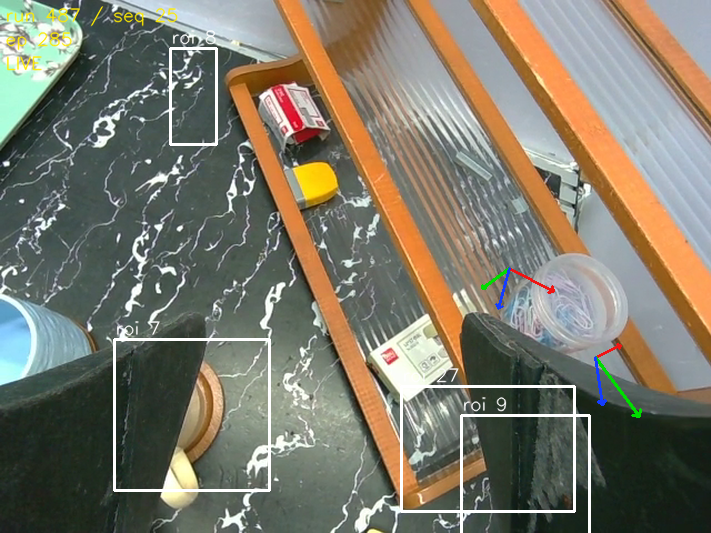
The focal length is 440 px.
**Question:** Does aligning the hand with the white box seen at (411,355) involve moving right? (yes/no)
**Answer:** Yes.

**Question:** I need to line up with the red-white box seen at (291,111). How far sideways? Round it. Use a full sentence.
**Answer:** Measured sideways from the fingers, the position of the red-white box seen at (291,111) is 6cm to the left.

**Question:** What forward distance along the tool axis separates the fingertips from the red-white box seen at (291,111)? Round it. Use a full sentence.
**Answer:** Measured along the approach axis, the fingertips are short of the red-white box seen at (291,111) by 37cm.

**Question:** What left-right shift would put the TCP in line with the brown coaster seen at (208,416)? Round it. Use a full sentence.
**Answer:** The side offset from the fingertips to the brown coaster seen at (208,416) works out to 12cm to the left.

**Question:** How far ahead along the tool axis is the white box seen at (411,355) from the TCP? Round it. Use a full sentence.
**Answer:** Along where the gripper points, the separation between its tips and the white box seen at (411,355) is 11cm.

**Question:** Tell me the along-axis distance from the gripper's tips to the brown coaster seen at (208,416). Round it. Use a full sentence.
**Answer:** For the fingertips to be even with the brown coaster seen at (208,416), the arm must advance 7cm.

